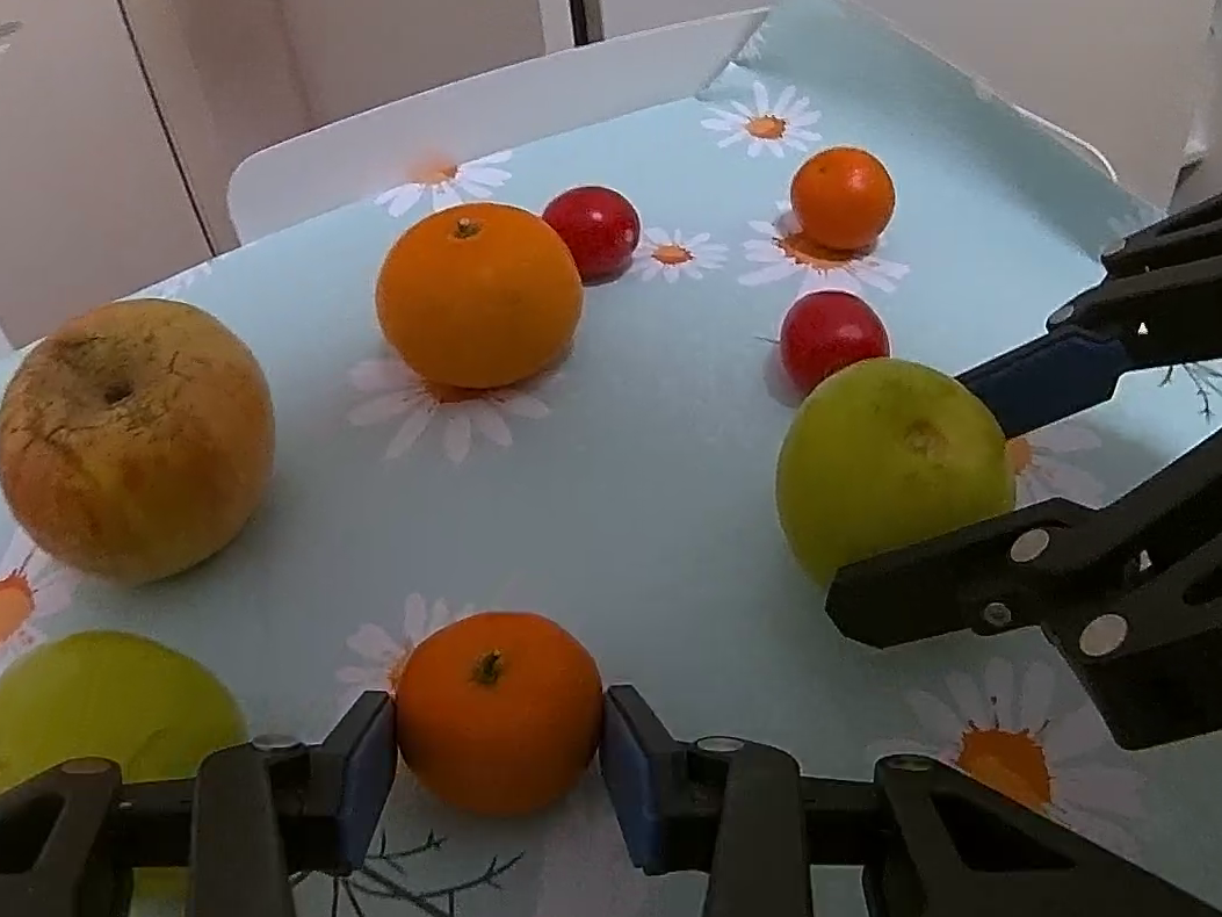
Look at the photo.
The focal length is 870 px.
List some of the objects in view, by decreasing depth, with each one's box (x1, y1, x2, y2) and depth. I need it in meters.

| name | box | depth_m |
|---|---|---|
| small red tomato | [542, 186, 641, 281] | 0.265 |
| small red tomato | [780, 290, 890, 393] | 0.213 |

